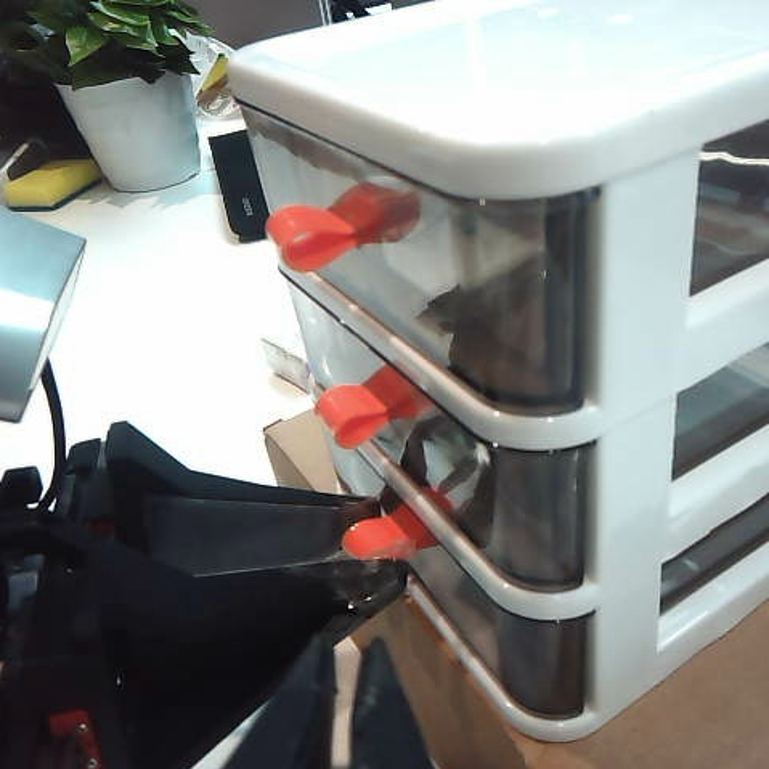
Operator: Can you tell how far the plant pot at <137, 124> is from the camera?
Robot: 88.5 centimeters
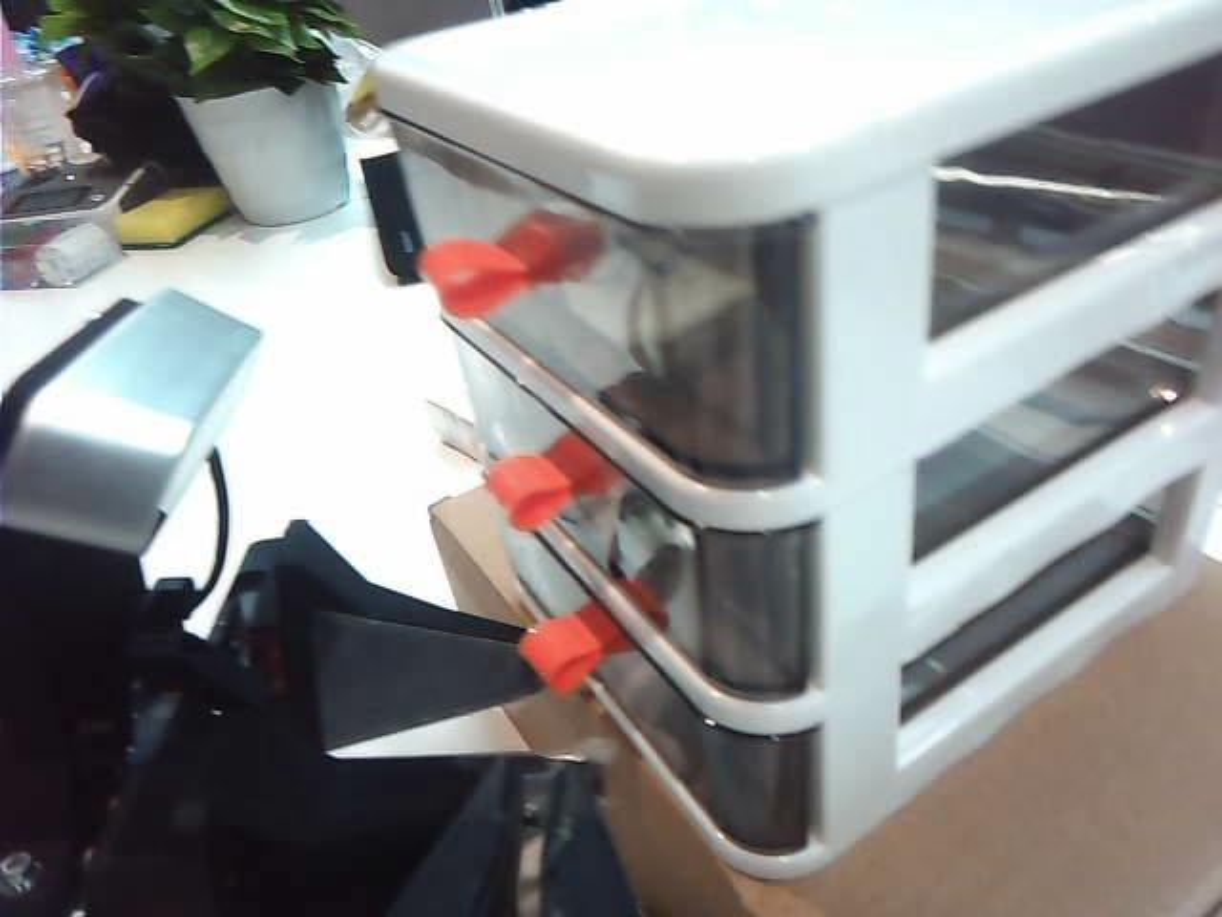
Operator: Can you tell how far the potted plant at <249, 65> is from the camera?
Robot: 82.2 centimeters
